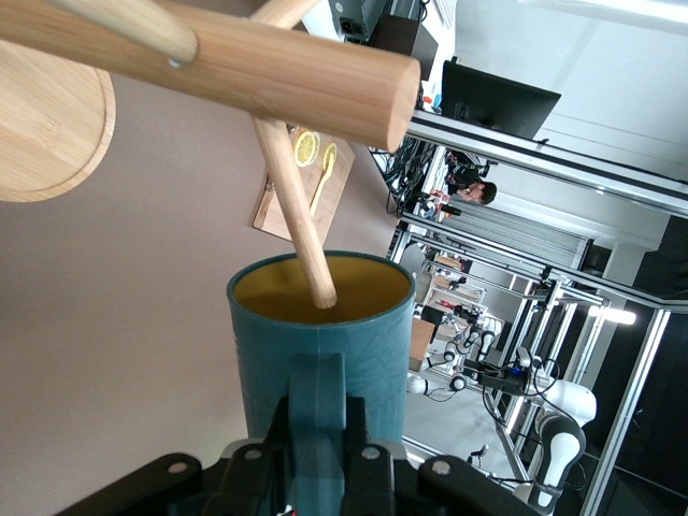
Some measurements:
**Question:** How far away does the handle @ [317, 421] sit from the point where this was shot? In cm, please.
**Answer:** about 13.4 cm

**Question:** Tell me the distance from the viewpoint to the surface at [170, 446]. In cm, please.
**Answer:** about 65.5 cm

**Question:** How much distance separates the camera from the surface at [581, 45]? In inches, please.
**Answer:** about 115.8 in

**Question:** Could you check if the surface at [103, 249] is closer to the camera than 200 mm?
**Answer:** nope

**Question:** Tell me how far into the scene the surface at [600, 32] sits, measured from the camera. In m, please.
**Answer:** about 2.791 m

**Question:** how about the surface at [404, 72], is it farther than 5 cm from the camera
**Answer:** yep

